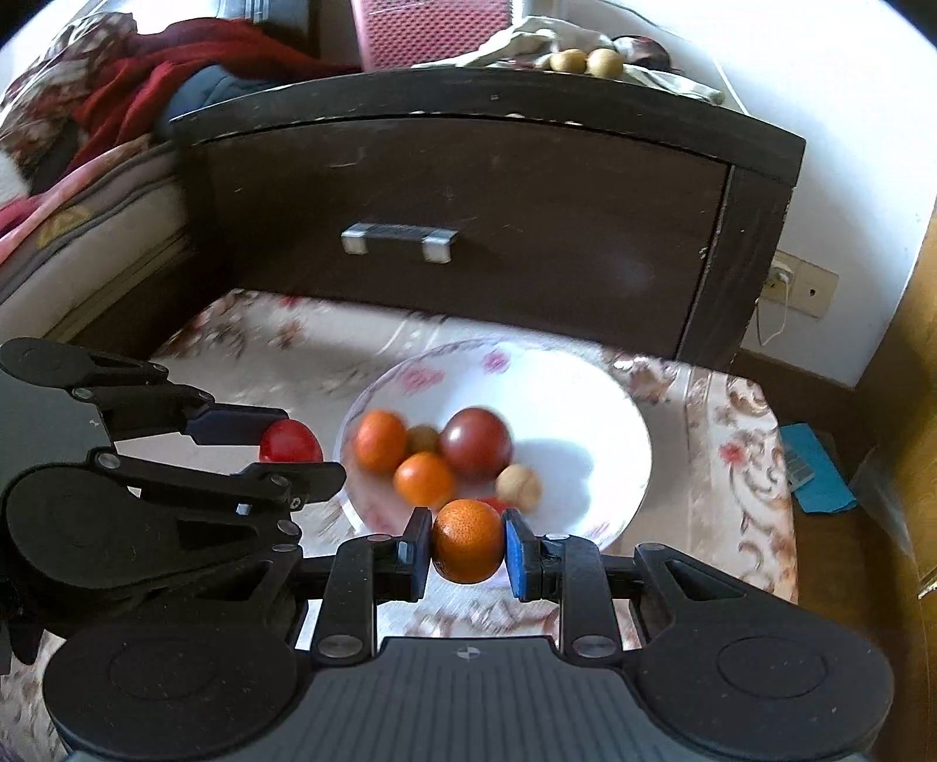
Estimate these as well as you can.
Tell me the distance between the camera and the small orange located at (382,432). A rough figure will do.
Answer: 24 centimetres
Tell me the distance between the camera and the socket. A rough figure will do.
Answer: 54 centimetres
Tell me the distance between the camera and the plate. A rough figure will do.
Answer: 28 centimetres
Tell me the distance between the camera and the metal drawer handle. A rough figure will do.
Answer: 30 centimetres
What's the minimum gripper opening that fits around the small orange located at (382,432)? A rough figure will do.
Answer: 3 centimetres
